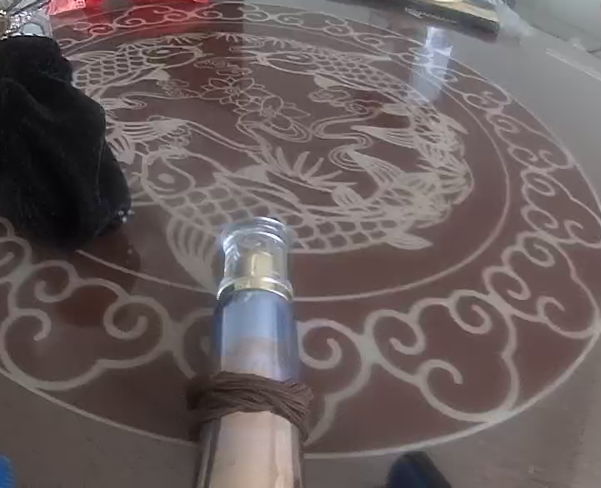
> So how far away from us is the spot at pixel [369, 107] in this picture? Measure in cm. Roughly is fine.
26
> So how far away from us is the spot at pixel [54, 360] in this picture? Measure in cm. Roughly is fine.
13
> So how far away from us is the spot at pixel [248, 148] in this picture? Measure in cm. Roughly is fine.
21
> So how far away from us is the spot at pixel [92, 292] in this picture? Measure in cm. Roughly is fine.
15
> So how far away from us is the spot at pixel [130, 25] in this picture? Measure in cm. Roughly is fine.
32
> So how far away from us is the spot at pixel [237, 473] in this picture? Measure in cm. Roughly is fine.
9
